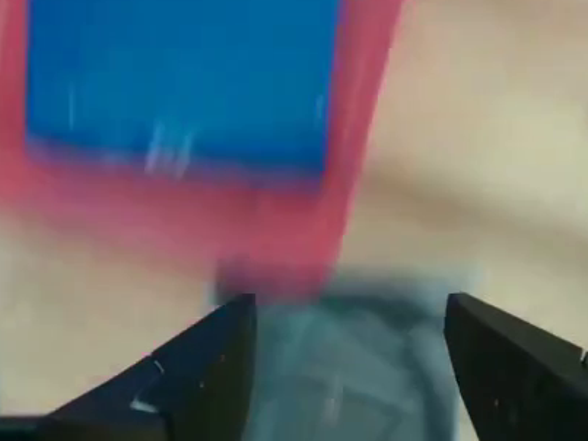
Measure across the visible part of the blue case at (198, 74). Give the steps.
Actual span ≈ 13.0 cm
Edges: (28, 71), (330, 78)
Span in the image = √((330 − 28)² + (78 − 71)²) = 302 px
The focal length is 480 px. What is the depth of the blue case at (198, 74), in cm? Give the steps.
Distance from the camera = focal length × actual span ÷ span in the image = 480 × 13.0 ÷ 302 = 20.7 cm
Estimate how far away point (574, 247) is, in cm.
21.6
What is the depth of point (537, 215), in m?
0.215
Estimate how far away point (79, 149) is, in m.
0.210
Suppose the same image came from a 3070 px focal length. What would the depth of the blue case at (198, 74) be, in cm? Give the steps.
Distance from the camera = focal length × actual span ÷ span in the image = 3070 × 13.0 ÷ 302 = 132.2 cm
